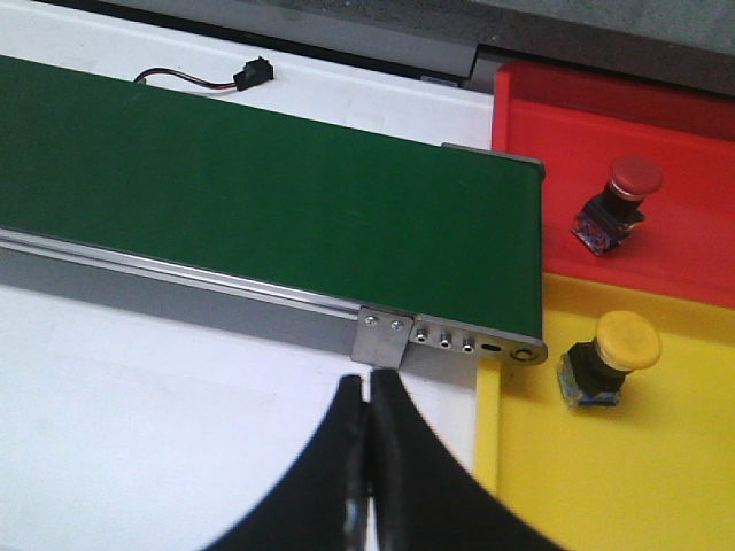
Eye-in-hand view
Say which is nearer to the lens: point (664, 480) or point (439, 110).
Point (664, 480).

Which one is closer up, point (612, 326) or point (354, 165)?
Point (612, 326).

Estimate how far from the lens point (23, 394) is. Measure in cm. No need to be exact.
35 centimetres.

